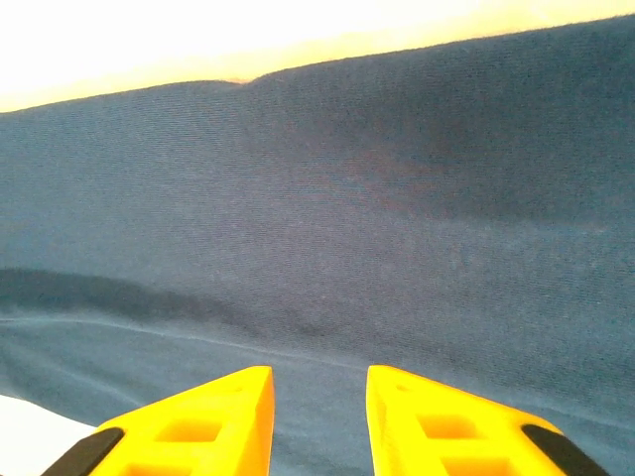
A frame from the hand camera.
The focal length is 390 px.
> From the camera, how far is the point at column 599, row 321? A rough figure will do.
Its depth is about 12 centimeters.
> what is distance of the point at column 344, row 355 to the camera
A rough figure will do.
The point at column 344, row 355 sits about 16 centimeters away.
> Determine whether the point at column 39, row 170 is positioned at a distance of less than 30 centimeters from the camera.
Yes
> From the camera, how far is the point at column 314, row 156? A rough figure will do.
Maybe 13 centimeters.
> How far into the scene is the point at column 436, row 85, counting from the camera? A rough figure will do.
It's about 11 centimeters away.
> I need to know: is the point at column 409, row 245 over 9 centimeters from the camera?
Yes
